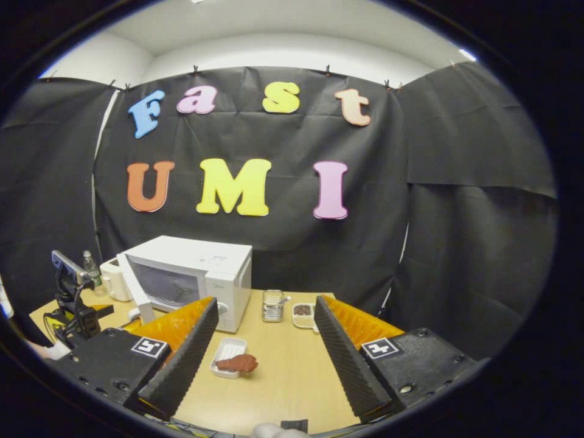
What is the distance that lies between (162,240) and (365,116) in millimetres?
1209

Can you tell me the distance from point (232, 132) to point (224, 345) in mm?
1022

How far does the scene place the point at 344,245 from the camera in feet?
3.06

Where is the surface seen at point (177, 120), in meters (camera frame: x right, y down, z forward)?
(-0.592, -0.624, 0.783)

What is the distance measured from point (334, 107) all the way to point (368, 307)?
49.69 inches

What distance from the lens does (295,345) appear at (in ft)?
1.58

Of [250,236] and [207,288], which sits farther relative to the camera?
[250,236]

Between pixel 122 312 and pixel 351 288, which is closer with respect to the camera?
pixel 122 312

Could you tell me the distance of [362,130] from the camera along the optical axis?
2.822 ft

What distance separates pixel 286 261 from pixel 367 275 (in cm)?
44.7

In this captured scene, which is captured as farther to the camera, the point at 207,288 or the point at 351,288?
the point at 351,288

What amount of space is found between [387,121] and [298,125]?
1.641ft

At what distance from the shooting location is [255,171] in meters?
0.90

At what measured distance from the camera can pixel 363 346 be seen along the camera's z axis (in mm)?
69

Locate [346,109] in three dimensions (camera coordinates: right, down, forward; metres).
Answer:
(0.314, -0.653, 0.843)

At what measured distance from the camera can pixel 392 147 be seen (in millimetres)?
855

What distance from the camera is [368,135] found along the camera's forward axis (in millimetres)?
849

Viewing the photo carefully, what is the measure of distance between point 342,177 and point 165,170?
2.950 feet

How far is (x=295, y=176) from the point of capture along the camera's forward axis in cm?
90.4

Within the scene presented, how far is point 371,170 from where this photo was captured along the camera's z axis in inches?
34.87

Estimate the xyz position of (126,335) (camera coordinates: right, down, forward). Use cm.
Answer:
(-7.7, 6.5, 5.0)
